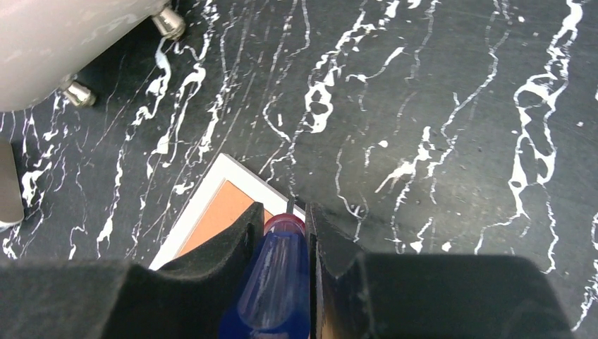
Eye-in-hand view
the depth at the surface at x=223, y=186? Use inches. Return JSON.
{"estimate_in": 10.9}
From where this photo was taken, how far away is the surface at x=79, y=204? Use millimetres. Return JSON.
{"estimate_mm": 328}
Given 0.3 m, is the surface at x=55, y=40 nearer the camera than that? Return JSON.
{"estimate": true}
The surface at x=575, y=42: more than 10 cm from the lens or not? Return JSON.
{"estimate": true}
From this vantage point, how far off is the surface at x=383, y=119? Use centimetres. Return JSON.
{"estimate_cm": 24.5}
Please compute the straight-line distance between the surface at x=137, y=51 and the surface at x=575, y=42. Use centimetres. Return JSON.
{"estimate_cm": 38.1}
